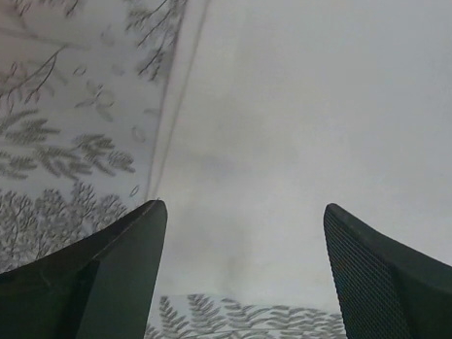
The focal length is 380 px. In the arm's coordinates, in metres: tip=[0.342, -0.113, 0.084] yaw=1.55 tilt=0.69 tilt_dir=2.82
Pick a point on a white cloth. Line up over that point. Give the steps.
White cloth: at (376, 74)
Spot straight below the gripper: (213, 171)
Error right in the picture ≈ 0.094 m
Error up in the picture ≈ 0.054 m
Picture right, in the arm's axes = (cos(yaw), sin(yaw)) = (cos(1.55), sin(1.55)) = (0.021, 1.000)
Picture up, in the arm's axes = (-sin(yaw), cos(yaw)) = (-1.000, 0.021)
Move = error right × picture right + error up × picture up = 0.094 × (0.021, 1.000) + 0.054 × (-1.000, 0.021) = (-0.052, 0.095) m
Target = tip + move = (0.342, -0.113) + (-0.052, 0.095) = (0.290, -0.018) m
Length of the move = √((-0.052)² + 0.095²) = 0.108 m
Lined up before moving (within 0.02 m)? 0.108 ≥ 0.02, so no
